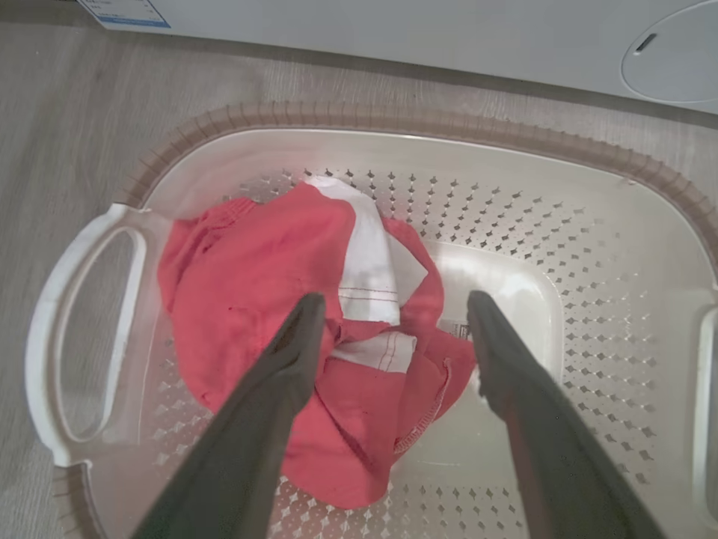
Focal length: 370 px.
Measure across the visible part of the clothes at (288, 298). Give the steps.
Actual size: about 20.4 cm
Endpoints: (196, 217), (429, 424)
Size in pixels = sqrt((429 - 196)^2 + (424 - 217)^2) = 312 px
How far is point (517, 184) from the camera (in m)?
0.20
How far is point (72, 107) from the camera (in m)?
0.37
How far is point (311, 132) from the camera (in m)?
0.19
